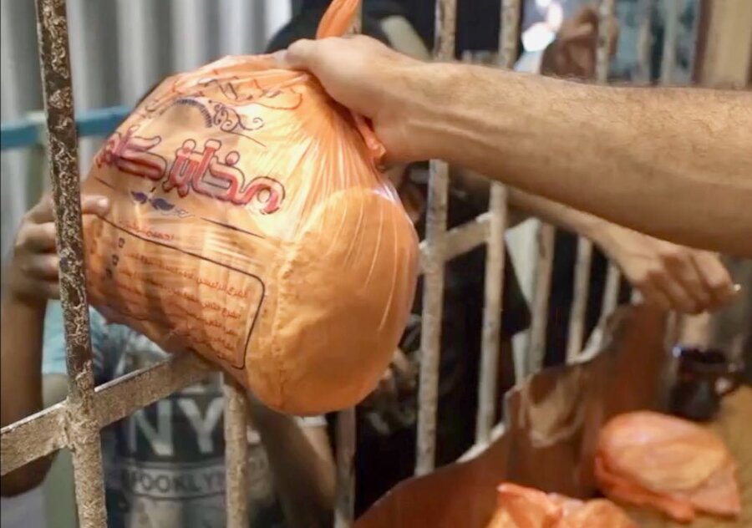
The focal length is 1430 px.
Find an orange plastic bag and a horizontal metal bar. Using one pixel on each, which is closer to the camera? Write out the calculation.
Orange plastic bag: pixel (667, 466), depth ≈ 218.1 cm
Horizontal metal bar: pixel (148, 386), depth ≈ 152.6 cm
Depths: 152.6 < 218.1
Closer to the camera: horizontal metal bar
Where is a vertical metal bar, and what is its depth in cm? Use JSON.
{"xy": [540, 297], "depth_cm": 225.7}
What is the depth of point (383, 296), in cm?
151.4
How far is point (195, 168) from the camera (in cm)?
151.1
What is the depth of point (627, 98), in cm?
159.7
